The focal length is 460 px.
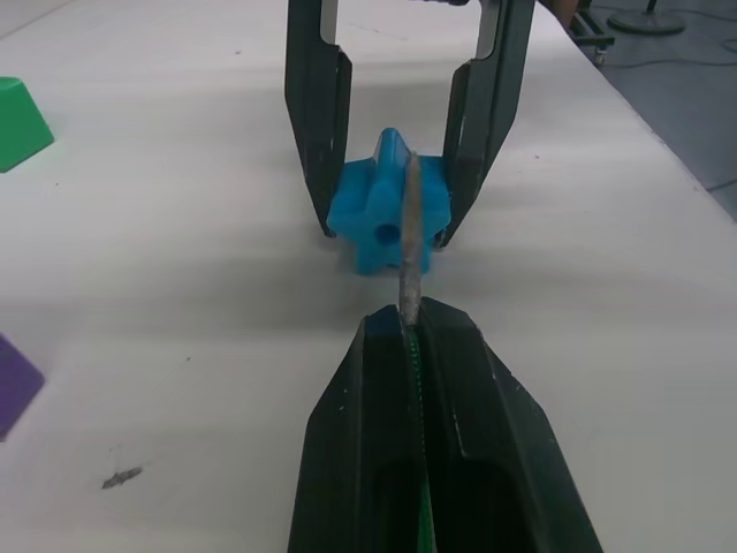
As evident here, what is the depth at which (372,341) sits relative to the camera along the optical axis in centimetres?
7.5

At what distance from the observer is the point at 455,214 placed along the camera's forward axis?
132 millimetres

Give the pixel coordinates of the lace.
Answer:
(410, 235)

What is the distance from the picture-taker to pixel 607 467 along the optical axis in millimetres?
88

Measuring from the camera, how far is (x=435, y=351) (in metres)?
0.07

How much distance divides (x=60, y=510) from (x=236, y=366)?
4.3 cm

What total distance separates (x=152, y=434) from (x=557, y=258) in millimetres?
114

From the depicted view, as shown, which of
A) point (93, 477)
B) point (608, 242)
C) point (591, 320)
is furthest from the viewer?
point (608, 242)

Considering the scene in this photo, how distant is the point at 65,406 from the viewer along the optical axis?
0.343 feet

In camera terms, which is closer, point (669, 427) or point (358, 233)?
point (669, 427)

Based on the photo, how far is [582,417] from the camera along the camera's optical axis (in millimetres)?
96

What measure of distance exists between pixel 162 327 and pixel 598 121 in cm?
18.7

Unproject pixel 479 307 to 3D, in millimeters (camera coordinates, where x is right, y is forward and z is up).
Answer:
(29, 119, -8)

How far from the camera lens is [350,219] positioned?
0.12 meters

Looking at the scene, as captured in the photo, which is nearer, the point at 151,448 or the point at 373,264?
the point at 151,448

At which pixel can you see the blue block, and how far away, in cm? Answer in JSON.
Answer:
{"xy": [386, 219], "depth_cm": 12.2}

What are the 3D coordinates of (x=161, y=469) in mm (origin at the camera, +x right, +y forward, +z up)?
(-42, 93, -40)

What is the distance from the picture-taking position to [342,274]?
0.13 meters

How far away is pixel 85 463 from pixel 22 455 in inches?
0.60
